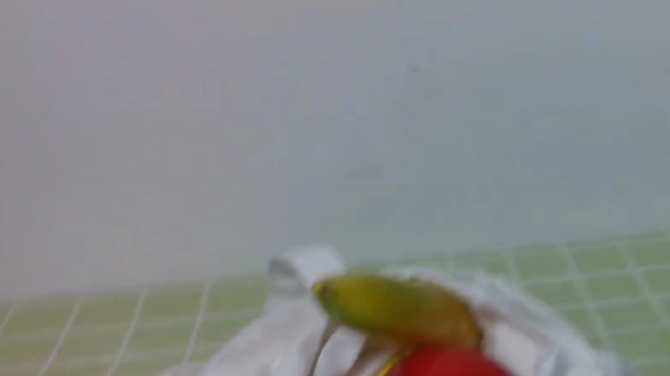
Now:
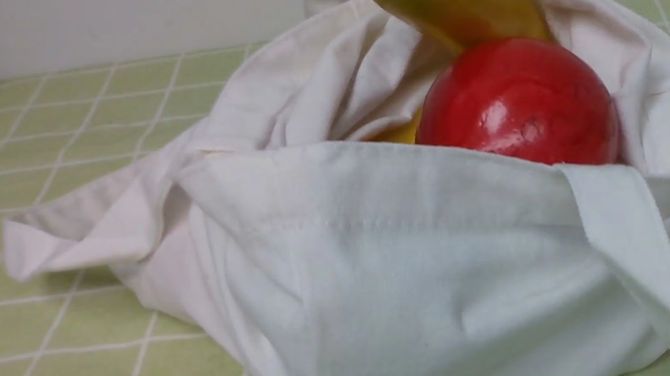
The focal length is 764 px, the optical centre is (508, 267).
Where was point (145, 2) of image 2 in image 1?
[120, 245]
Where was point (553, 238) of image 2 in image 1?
out of view
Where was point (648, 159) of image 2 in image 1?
out of view
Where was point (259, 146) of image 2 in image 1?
out of view
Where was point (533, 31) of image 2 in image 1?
[466, 328]
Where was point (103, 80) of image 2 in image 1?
[71, 311]
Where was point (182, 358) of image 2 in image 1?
out of view
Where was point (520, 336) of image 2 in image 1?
out of view
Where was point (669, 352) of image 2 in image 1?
out of view
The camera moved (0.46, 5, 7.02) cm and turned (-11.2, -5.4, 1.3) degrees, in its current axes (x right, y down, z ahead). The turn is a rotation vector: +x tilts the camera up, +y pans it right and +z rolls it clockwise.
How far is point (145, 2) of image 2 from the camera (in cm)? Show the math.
In image 1: (120, 245)
Lens distortion: small
With the camera's turn undone = (120, 245) rotated by (11.2, 5.4, -1.3) degrees = (197, 105)
Shift in y = 105 - 2 = 103 px
Pixels from centre = 105 - 267 = -162 px
Depth = (focal length * move down - pixels from centre * move ahead) / shift = (764 * 5 - (-162) * 7.02) / 103 = (3820 - (-1137.24)) / 103 = 4957.24 / 103 = 48.1 cm
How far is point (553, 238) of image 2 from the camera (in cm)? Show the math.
In image 1: out of view, so can't triangulate
Estimated depth ≈ 24.5 cm
